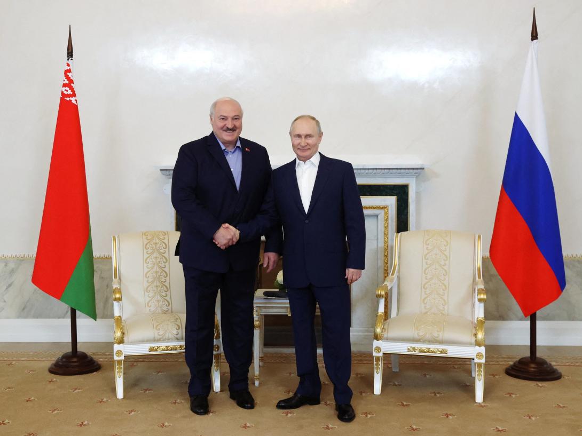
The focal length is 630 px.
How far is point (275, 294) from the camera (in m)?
4.566
